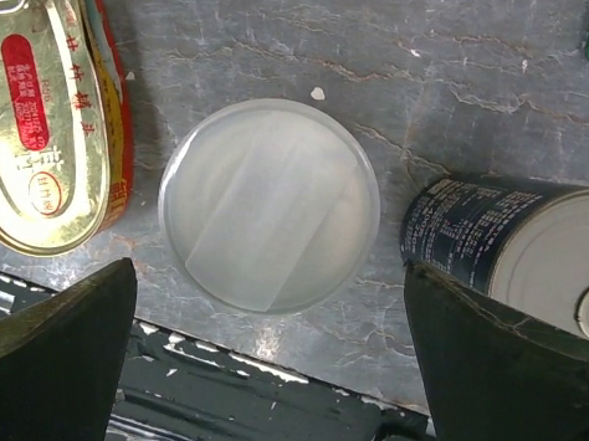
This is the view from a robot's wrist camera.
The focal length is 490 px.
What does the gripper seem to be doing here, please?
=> Possibly reaching for the round, whitish object
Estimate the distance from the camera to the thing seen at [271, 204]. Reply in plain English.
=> 14.1cm or so.
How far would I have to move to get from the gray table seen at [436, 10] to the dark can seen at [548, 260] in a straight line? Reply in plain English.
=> They're about 15.0cm apart.
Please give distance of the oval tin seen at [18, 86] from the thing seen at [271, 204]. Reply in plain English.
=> approx 14.3cm
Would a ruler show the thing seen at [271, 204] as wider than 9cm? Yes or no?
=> no
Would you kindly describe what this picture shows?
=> Two black gripper fingers are seen from above near a round, whitish translucent object, with a gold oval tin on the left and a dark can with a pale top on the right, all on a gray veined surface.
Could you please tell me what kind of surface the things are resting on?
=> A gray, marble-patterned surface
